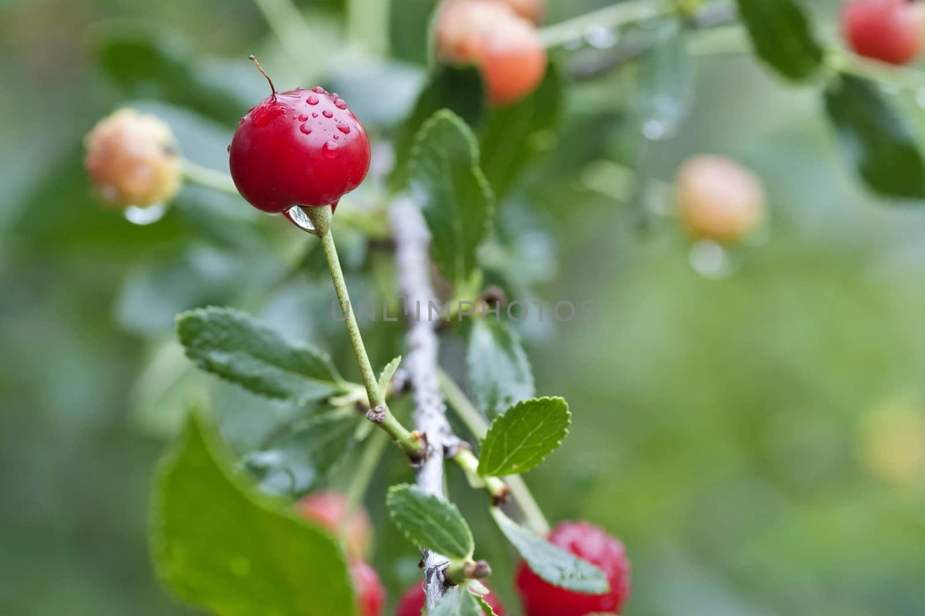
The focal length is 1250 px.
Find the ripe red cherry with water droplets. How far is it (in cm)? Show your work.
Pixel: (299, 150)
Opposite edges: (230, 166), (365, 133)
Span in the image = √((365 − 230)² + (166 − 133)²) = 139 px
Actual span ≈ 1.3 cm
Distance = focal length × actual span ÷ span in the image = 1250 × 1.3 ÷ 139 = 11.7 cm
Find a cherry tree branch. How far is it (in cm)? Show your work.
Pixel: (422, 370)
Opposite edges: (405, 198), (436, 603)
Span in the image = √((436 − 405)² + (603 − 198)²) = 406 px
Actual span ≈ 4.5 cm
Distance = focal length × actual span ÷ span in the image = 1250 × 4.5 ÷ 406 = 13.9 cm
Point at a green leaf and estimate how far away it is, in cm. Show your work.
Pixel: (238, 541)
Opposite edges: (156, 477), (349, 615)
Span in the image = √((349 − 156)² + (615 − 477)²) = 237 px
Actual span ≈ 1.9 cm
Distance = focal length × actual span ÷ span in the image = 1250 × 1.9 ÷ 237 = 10.0 cm
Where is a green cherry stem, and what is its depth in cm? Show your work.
Pixel: (356, 338)
Opposite edges: (312, 207), (415, 460)
Span in the image = √((415 − 312)² + (460 − 207)²) = 273 px
Actual span ≈ 2.5 cm
Distance = focal length × actual span ÷ span in the image = 1250 × 2.5 ÷ 273 = 11.4 cm
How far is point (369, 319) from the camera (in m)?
0.177
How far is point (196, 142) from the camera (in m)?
0.196
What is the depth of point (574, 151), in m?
0.214
